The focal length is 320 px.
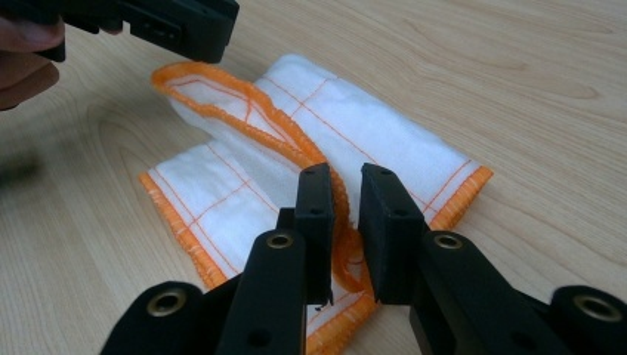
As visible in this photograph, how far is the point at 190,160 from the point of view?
18.8 centimetres

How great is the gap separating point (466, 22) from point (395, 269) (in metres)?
0.238

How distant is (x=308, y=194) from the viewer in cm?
8.4

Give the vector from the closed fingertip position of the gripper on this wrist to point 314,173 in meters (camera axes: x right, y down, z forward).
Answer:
(-0.008, -0.008, -0.015)

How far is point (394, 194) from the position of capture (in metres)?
0.083

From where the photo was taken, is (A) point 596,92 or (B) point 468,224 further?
(A) point 596,92

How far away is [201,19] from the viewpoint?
0.442ft

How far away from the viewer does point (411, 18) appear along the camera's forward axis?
10.08 inches

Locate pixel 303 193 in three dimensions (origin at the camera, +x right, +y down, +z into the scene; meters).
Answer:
(-0.002, 0.004, 0.085)

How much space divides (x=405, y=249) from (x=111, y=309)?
0.509ft

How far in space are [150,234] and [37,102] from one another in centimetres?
19.5

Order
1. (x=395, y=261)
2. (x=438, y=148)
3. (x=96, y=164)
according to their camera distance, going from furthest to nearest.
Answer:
(x=96, y=164)
(x=438, y=148)
(x=395, y=261)

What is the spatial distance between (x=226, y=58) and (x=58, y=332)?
0.693 feet

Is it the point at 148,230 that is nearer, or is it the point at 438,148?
the point at 438,148

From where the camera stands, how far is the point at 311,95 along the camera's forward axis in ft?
0.594

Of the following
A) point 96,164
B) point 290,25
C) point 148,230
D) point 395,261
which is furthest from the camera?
point 290,25

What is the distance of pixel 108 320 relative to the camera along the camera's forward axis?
15.5 centimetres

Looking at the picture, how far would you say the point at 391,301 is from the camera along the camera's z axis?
7.9 cm

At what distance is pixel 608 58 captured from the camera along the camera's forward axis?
7.96 inches

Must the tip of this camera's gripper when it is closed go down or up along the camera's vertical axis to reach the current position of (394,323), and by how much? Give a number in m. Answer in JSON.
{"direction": "down", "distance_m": 0.056}

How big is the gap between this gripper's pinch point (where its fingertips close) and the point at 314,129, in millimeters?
67

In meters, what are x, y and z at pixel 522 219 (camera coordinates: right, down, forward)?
(0.100, 0.020, 0.153)

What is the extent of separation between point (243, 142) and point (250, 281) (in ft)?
0.420

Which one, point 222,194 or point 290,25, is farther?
point 290,25

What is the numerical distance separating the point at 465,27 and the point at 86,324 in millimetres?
303

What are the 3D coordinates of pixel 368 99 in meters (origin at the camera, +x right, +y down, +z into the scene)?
(0.030, -0.042, 0.174)

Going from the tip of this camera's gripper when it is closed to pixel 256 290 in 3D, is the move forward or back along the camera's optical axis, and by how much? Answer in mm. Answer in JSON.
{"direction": "back", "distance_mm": 56}
